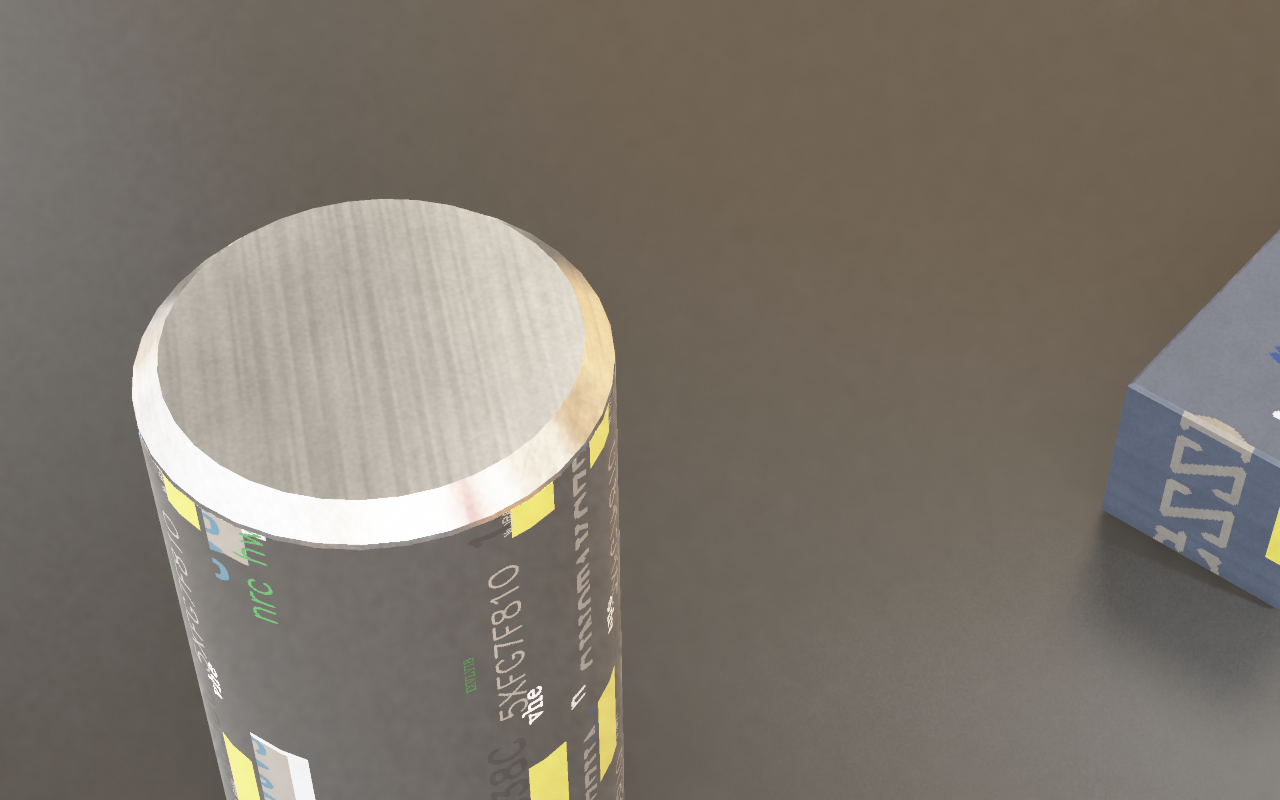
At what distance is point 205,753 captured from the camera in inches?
16.30

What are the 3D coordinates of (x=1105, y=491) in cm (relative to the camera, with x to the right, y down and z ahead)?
(9.0, 1.8, 44.8)

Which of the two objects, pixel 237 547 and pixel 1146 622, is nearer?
pixel 237 547

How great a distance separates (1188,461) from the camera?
0.427m

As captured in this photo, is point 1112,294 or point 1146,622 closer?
point 1146,622

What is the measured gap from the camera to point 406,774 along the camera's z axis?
330mm

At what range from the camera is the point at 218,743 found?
13.87 inches

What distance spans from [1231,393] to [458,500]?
18.5 cm

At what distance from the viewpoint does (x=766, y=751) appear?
1.357 feet

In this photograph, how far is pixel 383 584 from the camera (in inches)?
11.78

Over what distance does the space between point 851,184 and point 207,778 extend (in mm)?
203

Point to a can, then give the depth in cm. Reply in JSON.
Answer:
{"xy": [393, 507], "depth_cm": 29.4}

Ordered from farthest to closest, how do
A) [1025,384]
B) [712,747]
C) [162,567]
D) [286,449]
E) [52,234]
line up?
[52,234] > [1025,384] > [162,567] > [712,747] > [286,449]

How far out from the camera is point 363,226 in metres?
0.329

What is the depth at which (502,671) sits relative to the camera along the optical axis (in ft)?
1.051

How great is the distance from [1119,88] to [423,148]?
16.4cm

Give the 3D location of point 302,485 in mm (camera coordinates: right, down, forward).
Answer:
(-43, 11, 295)

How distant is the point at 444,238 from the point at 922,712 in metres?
0.145
